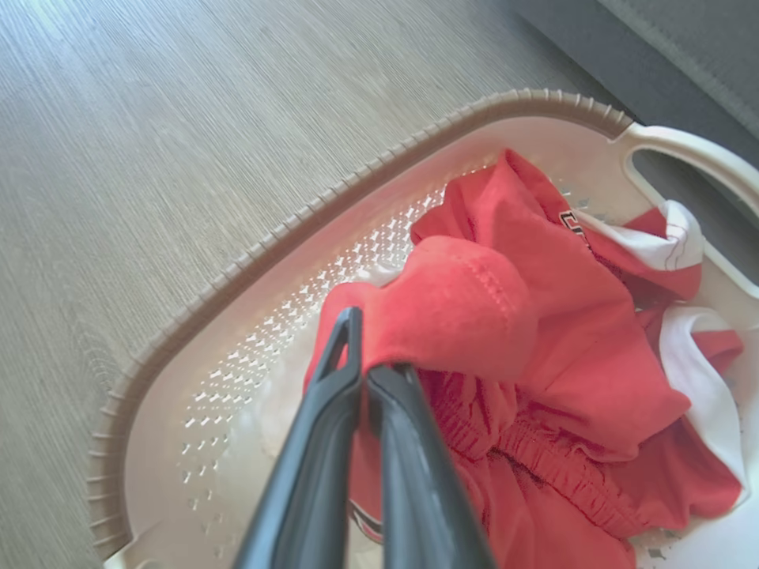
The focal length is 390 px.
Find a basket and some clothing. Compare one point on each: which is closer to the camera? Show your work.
Basket: at (168, 516), depth ~ 16.9 cm
Clothing: at (587, 465), depth ~ 20.6 cm
Comparison: 16.9 < 20.6
Closer: basket
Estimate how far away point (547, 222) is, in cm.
19.4
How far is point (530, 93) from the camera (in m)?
0.193
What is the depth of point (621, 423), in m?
0.187
